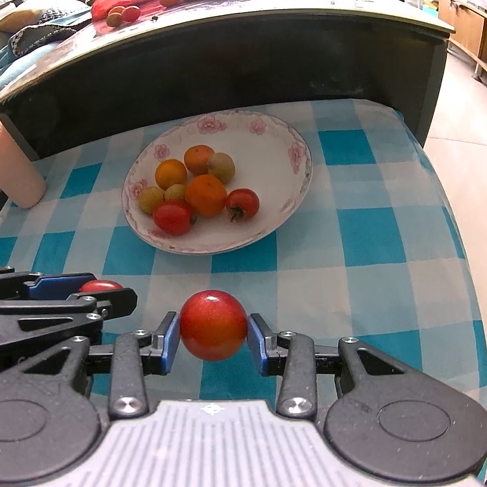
Question: Depth of the rounder red tomato seen at (213, 320) from the viewer (m)? Roughly is fine. Format: JSON
Answer: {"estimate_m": 0.14}

Question: Measure the straight-line distance from the rounder red tomato seen at (213, 320) to the blue-and-white checked cloth seen at (368, 261). Use m. Roughly is fine. Format: JSON
Answer: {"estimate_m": 0.15}

Question: Check whether the round tomato seen at (174, 217) measures more than 0.02 m from side to side. Format: JSON
Answer: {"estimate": true}

